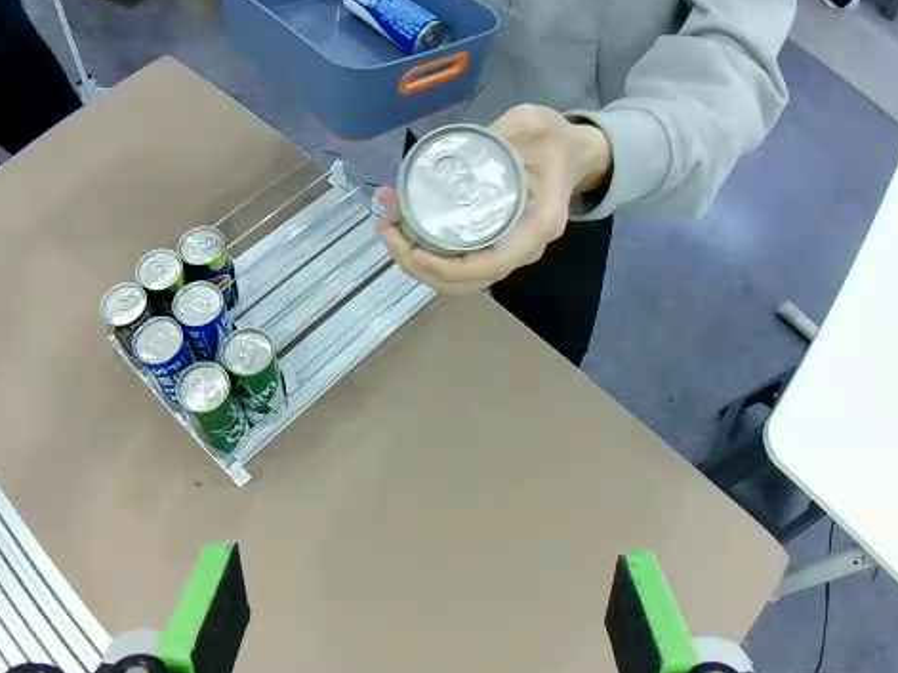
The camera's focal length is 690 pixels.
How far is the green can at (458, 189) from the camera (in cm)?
37.2
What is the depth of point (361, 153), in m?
2.073
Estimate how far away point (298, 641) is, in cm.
65.8
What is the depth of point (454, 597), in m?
0.687
